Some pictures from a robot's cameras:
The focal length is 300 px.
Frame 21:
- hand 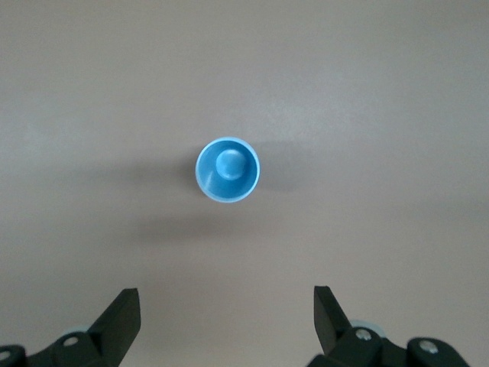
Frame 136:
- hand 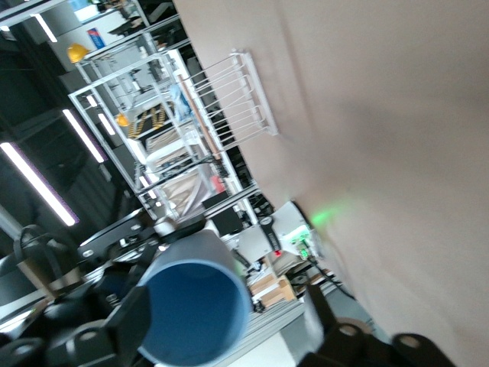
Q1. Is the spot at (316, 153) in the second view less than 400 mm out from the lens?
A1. Nope

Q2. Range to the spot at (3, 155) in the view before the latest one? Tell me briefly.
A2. Maybe 461 mm.

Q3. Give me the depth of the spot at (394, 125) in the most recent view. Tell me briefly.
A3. Maybe 368 mm.

